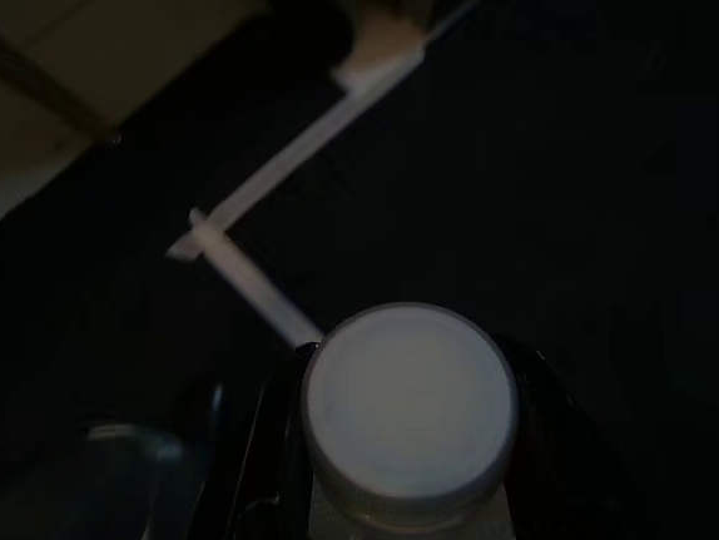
- Need to know how much deeper the surface at (x=429, y=43) is than the jar at (x=408, y=427). Roughly is fine.
- About 67 cm.
- Need to know how much deeper the surface at (x=212, y=23) is than the surface at (x=325, y=421). Roughly is fine.
- About 66 cm.
- Tell me how far it is between the jar at (x=408, y=427) and the surface at (x=298, y=158). Roughly is fine.
- About 65 cm.
